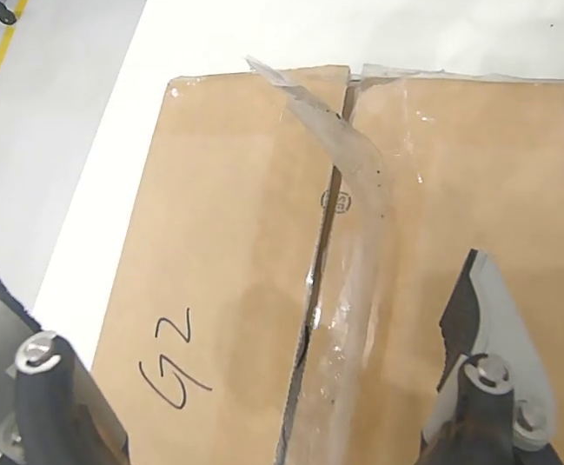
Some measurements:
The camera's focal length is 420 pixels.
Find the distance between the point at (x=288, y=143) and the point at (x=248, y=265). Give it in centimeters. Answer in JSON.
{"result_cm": 6.2}
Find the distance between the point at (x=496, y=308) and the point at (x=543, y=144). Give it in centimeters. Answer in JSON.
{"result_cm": 9.1}
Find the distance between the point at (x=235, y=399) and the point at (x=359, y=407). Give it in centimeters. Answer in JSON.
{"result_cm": 5.6}
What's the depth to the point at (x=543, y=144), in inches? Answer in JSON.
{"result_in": 6.4}
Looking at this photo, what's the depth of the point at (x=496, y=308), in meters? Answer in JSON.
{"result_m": 0.106}
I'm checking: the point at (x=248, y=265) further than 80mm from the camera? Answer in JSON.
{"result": true}
